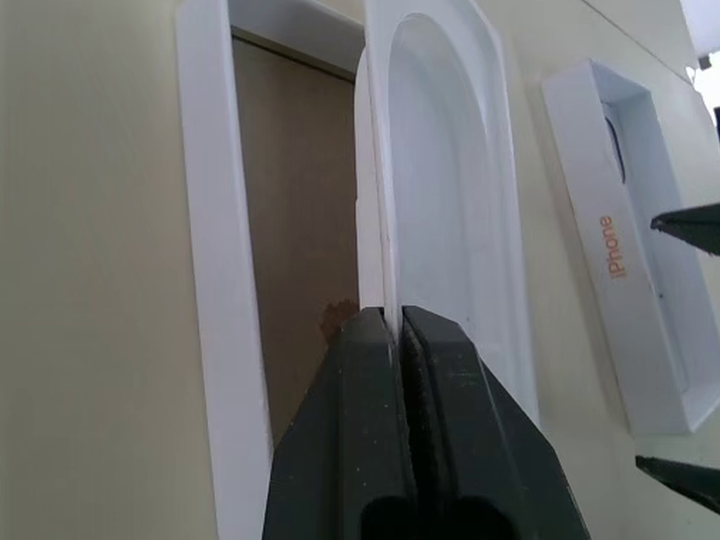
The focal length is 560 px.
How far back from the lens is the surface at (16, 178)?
~0.107 metres

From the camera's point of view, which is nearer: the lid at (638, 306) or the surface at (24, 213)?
the surface at (24, 213)

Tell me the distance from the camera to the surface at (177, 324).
~0.123 metres

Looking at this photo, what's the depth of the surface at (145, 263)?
~0.121 metres

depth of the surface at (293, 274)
~0.145 metres

